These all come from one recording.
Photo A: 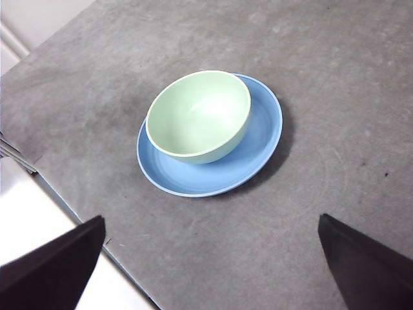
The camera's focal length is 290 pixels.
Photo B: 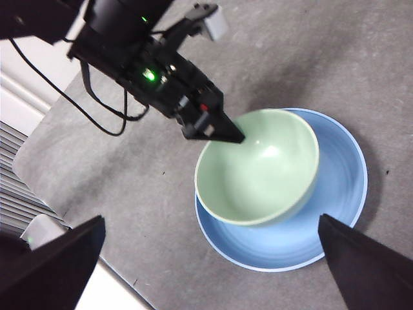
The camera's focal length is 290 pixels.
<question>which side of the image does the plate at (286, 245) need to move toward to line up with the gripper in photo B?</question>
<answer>Left</answer>
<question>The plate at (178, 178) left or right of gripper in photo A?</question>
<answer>Left</answer>
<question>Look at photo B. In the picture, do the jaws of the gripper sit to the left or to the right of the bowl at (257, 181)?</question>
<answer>Left</answer>
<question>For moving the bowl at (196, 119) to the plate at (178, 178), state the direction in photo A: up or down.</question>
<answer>Down</answer>
